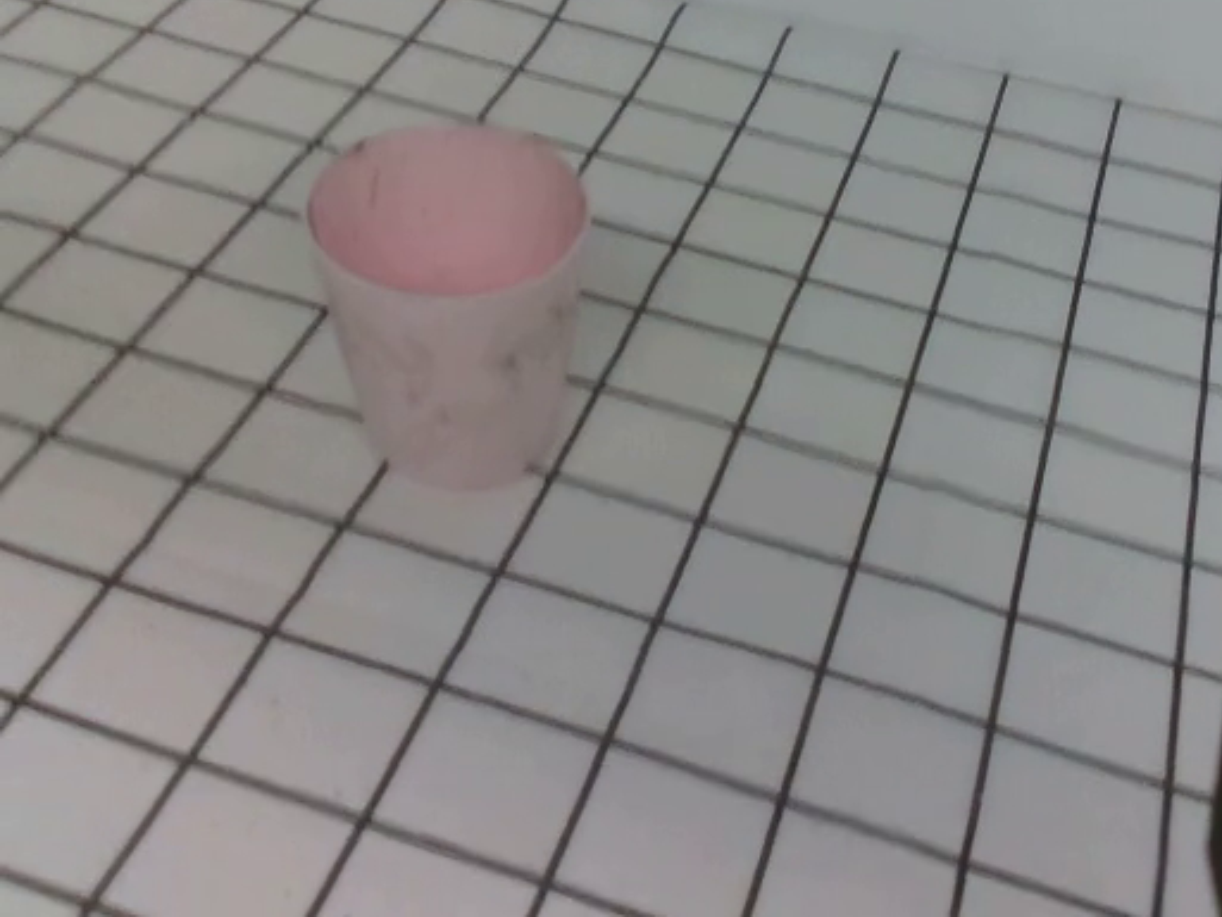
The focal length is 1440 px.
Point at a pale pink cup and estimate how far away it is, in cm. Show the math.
Location: (446, 227)
Opposite edges: (449, 127), (449, 487)
Apparent size = 487 - 127 = 360 px
Physical size ≈ 10.4 cm
Distance = focal length · physical size / apparent size = 1440 · 10.4 / 360 = 41.6 cm
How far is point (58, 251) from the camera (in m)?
0.47
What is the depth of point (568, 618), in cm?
40.1
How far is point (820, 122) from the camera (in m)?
0.57
